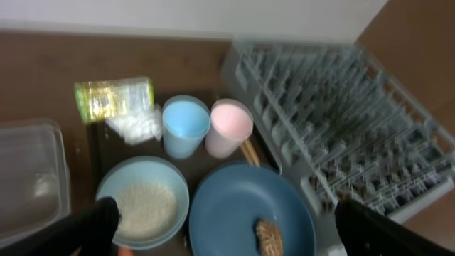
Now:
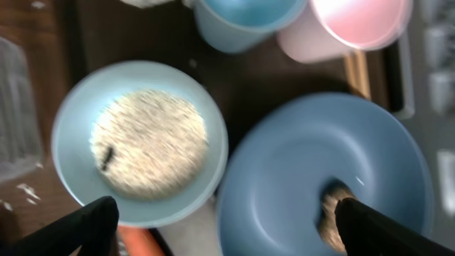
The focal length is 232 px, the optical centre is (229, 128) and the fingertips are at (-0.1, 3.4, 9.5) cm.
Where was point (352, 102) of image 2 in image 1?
[251, 168]
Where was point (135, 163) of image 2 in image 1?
[135, 222]
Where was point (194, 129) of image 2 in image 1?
[169, 199]
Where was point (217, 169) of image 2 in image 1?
[184, 212]
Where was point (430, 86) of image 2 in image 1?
[282, 154]
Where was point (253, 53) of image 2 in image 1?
[195, 155]
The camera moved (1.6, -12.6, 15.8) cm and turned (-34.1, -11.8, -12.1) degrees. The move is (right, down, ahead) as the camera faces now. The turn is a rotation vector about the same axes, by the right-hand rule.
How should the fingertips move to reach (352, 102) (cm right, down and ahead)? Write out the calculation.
In image 1: (251, 168)
Lens distortion: small
Without the rotation = (251, 168) rotated by (34.1, 11.8, 12.1) degrees = (312, 33)
Shift in y = 33 - 102 = -69 px
Pixels from centre = 33 - 128 = -95 px
Depth = (focal length * move down - pixels from centre * move ahead) / shift = (232 * (-12.6) - (-95) * 15.8) / (-69) = (-2923.2 - (-1501)) / (-69) = -1422.2 / (-69) = 20.6 cm
Right of the camera: about 11.1 cm
Down from the camera: about -2.4 cm
Offset = (right, down, depth) - fingertips = (11.1, -2.4, 20.6) - (-0.1, 3.4, 9.5) = (11.2, -5.8, 11.1) cm
Would closing now pinch that exact spot? no
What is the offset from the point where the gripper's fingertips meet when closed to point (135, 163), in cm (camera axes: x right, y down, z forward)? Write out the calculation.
In image 1: (135, 222)
Lens distortion: small
Without the rotation = (135, 222) rotated by (34.1, 11.8, 12.1) degrees = (188, 63)
Shift in y = 63 - 163 = -100 px
Pixels from centre = 63 - 128 = -65 px
Depth = (focal length * move down - pixels from centre * move ahead) / shift = (232 * (-12.6) - (-65) * 15.8) / (-100) = (-2923.2 - (-1027)) / (-100) = -1896.2 / (-100) = 19.0 cm
Right of the camera = (x - centre x) * depth / focal length = (135 - 229) * 19.0 / 232 = -7.7 cm
Down from the camera = (y - centre y) * depth / focal length = (163 - 128) * 19.0 / 232 = 2.9 cm
Offset = (right, down, depth) - fingertips = (-7.7, 2.9, 19.0) - (-0.1, 3.4, 9.5) = (-7.6, -0.5, 9.5) cm
Would closing now pinch that exact spot? no
